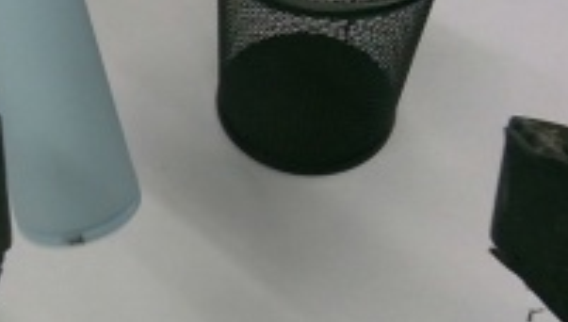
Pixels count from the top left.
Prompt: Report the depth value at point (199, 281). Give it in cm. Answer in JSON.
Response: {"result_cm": 23.9}

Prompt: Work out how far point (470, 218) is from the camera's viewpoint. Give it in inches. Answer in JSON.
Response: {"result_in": 10.4}

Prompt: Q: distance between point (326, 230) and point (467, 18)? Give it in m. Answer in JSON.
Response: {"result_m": 0.151}

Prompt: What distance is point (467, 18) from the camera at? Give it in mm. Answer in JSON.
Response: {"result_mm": 334}

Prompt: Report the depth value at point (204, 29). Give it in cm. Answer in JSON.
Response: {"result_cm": 31.7}

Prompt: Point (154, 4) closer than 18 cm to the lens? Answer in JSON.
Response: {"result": false}

